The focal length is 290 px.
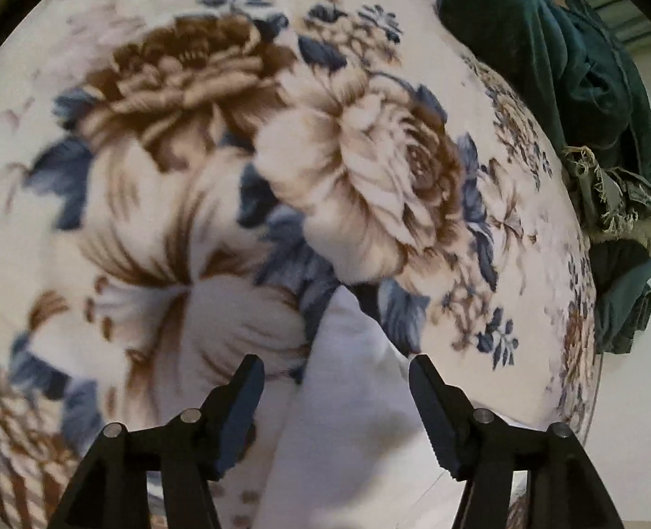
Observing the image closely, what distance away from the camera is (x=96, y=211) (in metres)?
0.108

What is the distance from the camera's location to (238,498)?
4.43 inches

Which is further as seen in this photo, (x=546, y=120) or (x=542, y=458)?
(x=546, y=120)

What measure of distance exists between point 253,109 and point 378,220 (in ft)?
0.344

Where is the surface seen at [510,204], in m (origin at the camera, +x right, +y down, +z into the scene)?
(0.191, -0.065, 0.247)

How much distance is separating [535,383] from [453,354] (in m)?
0.160

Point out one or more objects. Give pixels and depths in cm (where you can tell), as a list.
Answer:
- floral blanket (240, 154): 14.5 cm
- white pants (356, 434): 14.2 cm
- frayed olive garment (621, 205)

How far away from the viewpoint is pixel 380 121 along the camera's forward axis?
19.2 cm

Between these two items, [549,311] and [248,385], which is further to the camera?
[549,311]

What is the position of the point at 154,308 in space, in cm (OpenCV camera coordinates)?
(-8.2, 2.0, 11.7)

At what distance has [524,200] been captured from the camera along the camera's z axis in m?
0.263

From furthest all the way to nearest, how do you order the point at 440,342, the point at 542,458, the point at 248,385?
1. the point at 440,342
2. the point at 248,385
3. the point at 542,458

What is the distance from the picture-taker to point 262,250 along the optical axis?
0.143m

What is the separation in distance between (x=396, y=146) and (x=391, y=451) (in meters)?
0.209

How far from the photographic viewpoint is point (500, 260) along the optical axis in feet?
0.737

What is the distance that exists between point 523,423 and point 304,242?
0.292 meters

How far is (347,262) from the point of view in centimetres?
16.1

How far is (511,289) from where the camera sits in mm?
226
